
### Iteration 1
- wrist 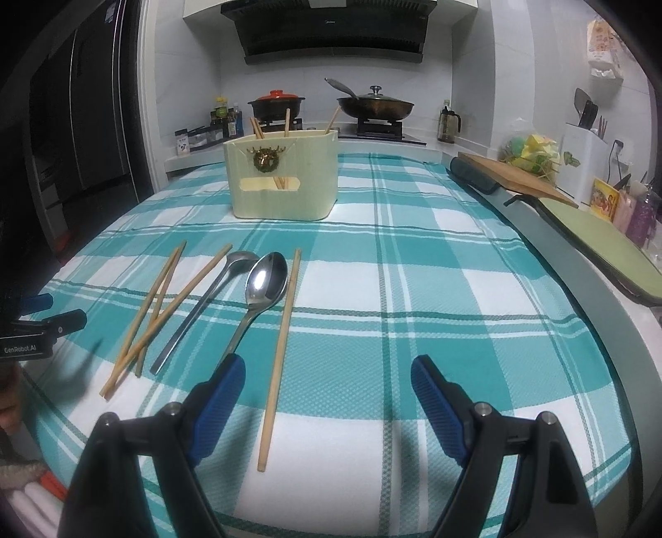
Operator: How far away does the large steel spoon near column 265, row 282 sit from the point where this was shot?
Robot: 8.9 in
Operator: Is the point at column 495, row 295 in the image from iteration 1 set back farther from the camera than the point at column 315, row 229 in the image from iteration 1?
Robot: nope

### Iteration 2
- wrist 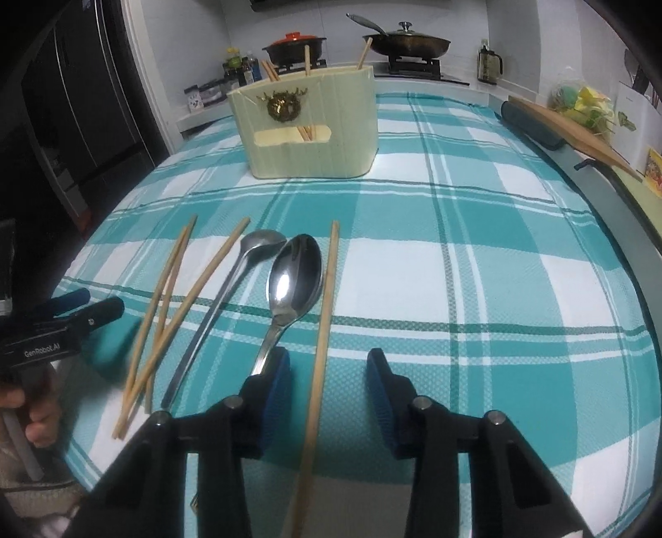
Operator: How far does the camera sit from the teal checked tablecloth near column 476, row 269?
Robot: 6.7 in
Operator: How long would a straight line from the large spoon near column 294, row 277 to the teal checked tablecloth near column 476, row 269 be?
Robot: 5.3 in
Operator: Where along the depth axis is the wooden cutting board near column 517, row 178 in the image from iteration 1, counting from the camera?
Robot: 14.8 in
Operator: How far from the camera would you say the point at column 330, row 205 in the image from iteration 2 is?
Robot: 9.5 in
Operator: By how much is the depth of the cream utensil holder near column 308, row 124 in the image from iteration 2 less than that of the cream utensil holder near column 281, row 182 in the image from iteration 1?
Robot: 4.2 in
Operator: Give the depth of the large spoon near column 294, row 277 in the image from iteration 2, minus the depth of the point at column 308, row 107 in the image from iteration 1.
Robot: -36.6 in
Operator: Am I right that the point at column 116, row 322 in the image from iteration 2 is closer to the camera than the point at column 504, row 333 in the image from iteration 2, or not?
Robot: nope
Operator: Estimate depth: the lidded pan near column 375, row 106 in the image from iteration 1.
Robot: 29.9 in
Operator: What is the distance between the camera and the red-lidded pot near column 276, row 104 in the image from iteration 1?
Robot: 32.4 in
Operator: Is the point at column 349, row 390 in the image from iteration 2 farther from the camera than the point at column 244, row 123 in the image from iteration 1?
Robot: nope
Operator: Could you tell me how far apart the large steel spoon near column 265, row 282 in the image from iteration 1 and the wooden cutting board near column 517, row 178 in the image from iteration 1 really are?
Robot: 20.4 in
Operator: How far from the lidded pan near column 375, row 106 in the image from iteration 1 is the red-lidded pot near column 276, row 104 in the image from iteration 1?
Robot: 15.5 in
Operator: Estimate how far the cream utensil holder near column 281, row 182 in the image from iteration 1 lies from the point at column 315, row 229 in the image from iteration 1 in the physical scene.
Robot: 3.3 in
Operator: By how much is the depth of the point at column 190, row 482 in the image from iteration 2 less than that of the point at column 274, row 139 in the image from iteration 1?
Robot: 7.5 in
